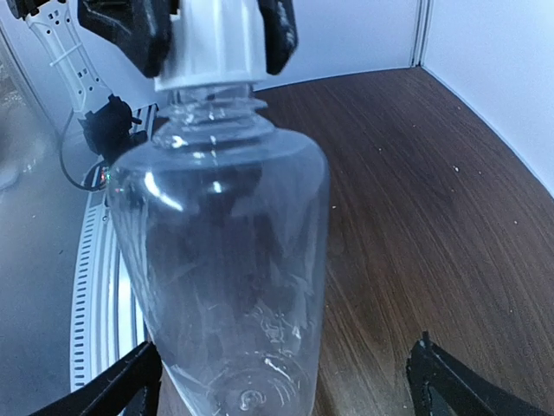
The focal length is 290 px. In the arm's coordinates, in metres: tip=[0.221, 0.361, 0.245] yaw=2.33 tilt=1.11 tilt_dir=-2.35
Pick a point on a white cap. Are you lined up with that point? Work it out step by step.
White cap: at (216, 39)
Spot straight below the gripper: (301, 396)
Offset right in the image ≈ -0.009 m
Offset up in the image ≈ 0.053 m
Image right, in the arm's axes = (cos(yaw), sin(yaw)) = (cos(2.33), sin(2.33)) = (-0.688, 0.725)
Image up, in the arm's axes = (-sin(yaw), cos(yaw)) = (-0.725, -0.688)
Move = offset right × image right + offset up × image up = -0.009 × (-0.688, 0.725) + 0.053 × (-0.725, -0.688) = (-0.032, -0.043) m
New position = tip + move = (0.221, 0.361) + (-0.032, -0.043) = (0.189, 0.318) m
Length of the move = √((-0.032)² + (-0.043)²) = 0.054 m
Lined up (within 0.02 m)? 0.054 ≥ 0.02, so no
